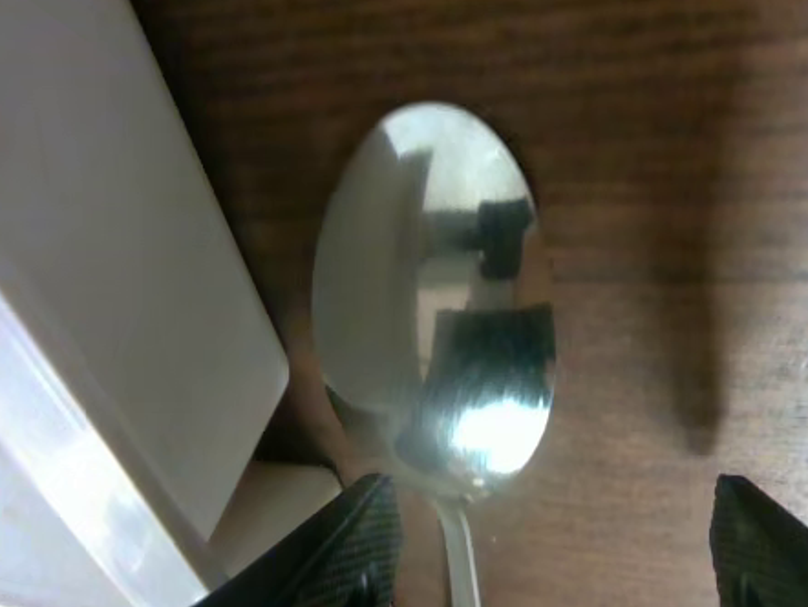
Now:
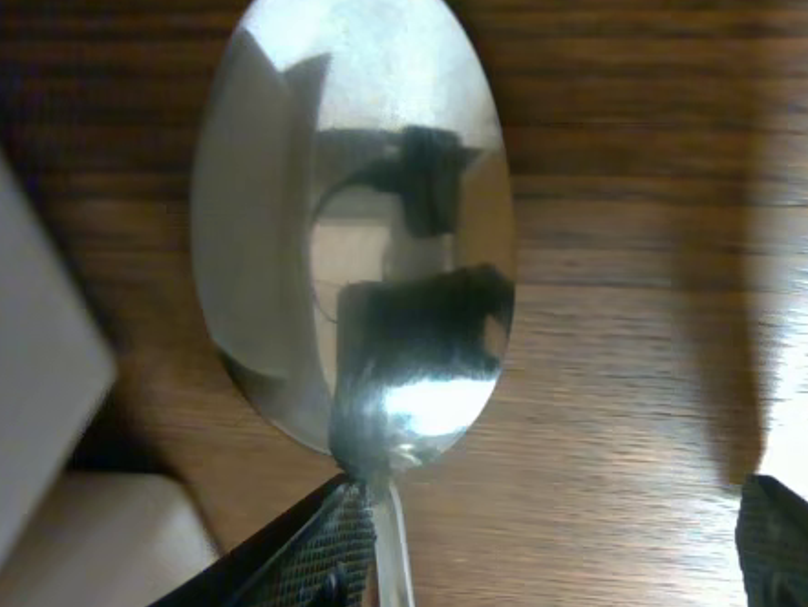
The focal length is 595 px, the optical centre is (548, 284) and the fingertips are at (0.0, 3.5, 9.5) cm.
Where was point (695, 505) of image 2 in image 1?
[688, 488]
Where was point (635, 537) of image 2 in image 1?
[639, 519]
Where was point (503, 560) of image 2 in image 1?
[533, 540]
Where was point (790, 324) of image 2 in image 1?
[762, 313]
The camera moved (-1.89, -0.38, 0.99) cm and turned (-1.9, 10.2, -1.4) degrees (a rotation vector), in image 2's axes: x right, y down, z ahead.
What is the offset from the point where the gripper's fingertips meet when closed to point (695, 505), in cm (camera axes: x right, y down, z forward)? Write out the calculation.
In image 1: (688, 488)
Lens distortion: small
With the camera's turn undone = (688, 488) rotated by (1.9, -10.2, 1.4) degrees = (574, 463)
Shift in x = 574 - 695 = -121 px
Pixels from centre = 574 - 548 = 26 px
Depth = (focal length * move right - pixels from centre * move ahead) / shift = (595 * (-1.89) - 26 * 0.99) / (-121) = (-1124.55 - 25.74) / (-121) = -1150.29 / (-121) = 9.5 cm
Right of the camera = (x - centre x) * depth / focal length = (695 - 548) * 9.5 / 595 = 2.3 cm
Down from the camera = (y - centre y) * depth / focal length = (505 - 284) * 9.5 / 595 = 3.5 cm
From the fingertips = (right, down, depth) - fingertips = (2.3, 3.5, 9.5) - (0.0, 3.5, 9.5) = (2.3, 0.0, 0.0) cm
Would the fingertips close on that exact spot? maybe
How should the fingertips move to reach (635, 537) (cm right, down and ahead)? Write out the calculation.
In image 1: (639, 519)
Lens distortion: small
With the camera's turn undone = (639, 519) rotated by (1.9, -10.2, 1.4) degrees = (527, 495)
Shift in x = 527 - 635 = -108 px
Pixels from centre = 527 - 548 = -21 px
Depth = (focal length * move right - pixels from centre * move ahead) / shift = (595 * (-1.89) - (-21) * 0.99) / (-108) = (-1124.55 - (-20.79)) / (-108) = -1103.76 / (-108) = 10.2 cm
Right of the camera = (x - centre x) * depth / focal length = (635 - 548) * 10.2 / 595 = 1.5 cm
Down from the camera = (y - centre y) * depth / focal length = (537 - 284) * 10.2 / 595 = 4.3 cm
From the fingertips = (right, down, depth) - fingertips = (1.5, 4.3, 10.2) - (0.0, 3.5, 9.5) = (1.5, 0.8, 0.7) cm
Would the fingertips close on that exact spot? maybe
